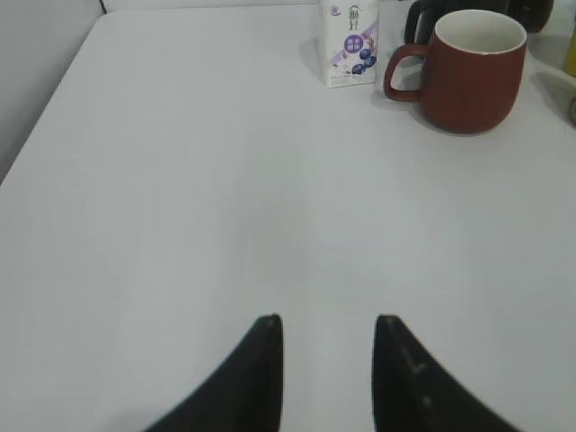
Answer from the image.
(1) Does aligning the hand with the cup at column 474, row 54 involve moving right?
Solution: yes
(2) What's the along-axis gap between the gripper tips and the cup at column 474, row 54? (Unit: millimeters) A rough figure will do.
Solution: approximately 314 millimeters
